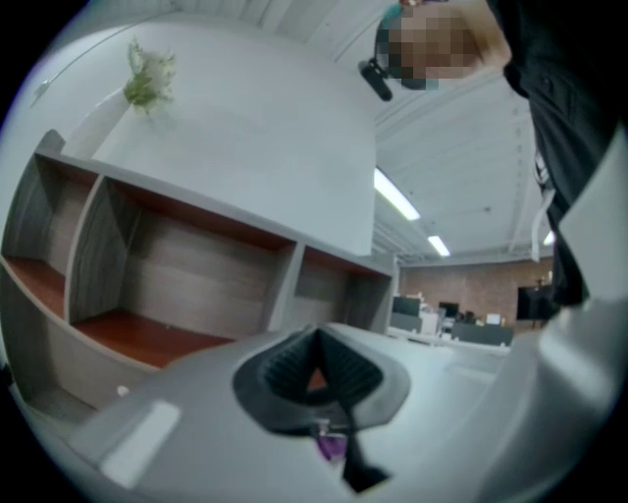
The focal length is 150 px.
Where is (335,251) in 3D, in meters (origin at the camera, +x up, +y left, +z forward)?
(0.001, -0.033, 0.245)

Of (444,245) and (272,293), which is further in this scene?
(444,245)

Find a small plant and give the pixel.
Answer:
(147, 75)

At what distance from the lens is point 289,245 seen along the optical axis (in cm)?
23.2

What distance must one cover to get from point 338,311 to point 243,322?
24.8cm

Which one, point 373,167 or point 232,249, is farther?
point 373,167

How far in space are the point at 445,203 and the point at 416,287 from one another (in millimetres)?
3203

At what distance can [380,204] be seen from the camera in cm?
247.9

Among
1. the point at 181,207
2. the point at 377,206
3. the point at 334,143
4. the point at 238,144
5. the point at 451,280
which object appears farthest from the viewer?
the point at 451,280

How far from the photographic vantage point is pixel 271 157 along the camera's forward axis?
1.103 feet

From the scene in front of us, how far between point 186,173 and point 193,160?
3.5 centimetres

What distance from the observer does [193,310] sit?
0.22m

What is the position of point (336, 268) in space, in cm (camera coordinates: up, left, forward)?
(-4.4, -5.3, 37.5)

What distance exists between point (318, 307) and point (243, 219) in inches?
11.23

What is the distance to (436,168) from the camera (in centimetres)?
142.0

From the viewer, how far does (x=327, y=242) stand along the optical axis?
0.40 metres

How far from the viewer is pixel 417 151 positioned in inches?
51.71

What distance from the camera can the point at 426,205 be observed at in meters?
2.15
